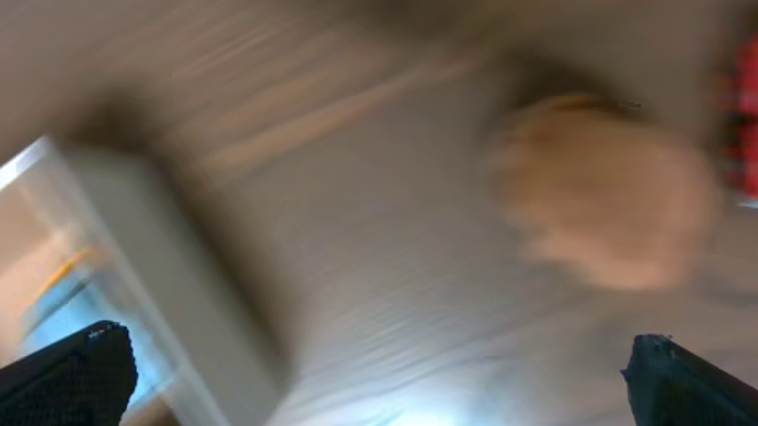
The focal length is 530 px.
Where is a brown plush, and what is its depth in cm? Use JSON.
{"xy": [605, 186], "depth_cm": 25.3}
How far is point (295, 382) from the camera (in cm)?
34.1
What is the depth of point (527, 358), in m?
0.328
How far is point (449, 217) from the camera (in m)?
0.339
